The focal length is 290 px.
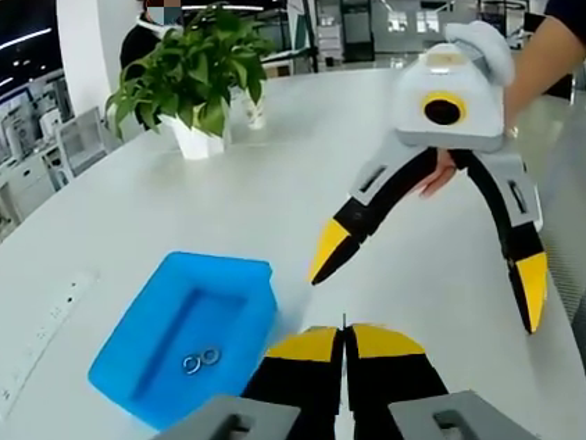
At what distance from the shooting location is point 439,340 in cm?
20.5

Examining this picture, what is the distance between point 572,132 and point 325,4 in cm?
585.7

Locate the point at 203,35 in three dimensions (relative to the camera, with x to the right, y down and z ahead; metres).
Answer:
(-0.207, -0.380, 0.514)

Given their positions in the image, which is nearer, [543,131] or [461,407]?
[461,407]

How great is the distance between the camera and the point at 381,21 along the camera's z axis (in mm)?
4485

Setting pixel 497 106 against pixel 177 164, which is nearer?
pixel 497 106

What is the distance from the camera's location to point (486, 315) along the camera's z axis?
0.679ft

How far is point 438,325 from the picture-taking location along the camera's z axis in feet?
0.713

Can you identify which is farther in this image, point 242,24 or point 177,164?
point 177,164

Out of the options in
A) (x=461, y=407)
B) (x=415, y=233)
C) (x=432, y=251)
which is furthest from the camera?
(x=415, y=233)

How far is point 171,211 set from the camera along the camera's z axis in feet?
1.555

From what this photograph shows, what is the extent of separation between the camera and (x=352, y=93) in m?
0.982

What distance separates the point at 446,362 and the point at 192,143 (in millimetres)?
639

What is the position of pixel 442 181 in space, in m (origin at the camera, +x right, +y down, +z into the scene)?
(0.130, -0.033, 0.232)

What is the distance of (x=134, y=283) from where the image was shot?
336 millimetres

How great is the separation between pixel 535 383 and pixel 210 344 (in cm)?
27.7

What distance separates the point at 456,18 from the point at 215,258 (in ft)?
20.366

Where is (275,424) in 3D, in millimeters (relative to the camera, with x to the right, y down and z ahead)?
(-6, 45, 53)

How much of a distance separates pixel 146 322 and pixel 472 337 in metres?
0.289

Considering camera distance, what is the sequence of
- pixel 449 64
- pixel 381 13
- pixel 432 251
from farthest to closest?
pixel 381 13 → pixel 432 251 → pixel 449 64

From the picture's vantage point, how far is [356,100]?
2.856 feet

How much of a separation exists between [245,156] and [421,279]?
46.7 cm

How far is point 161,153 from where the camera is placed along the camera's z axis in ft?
2.558
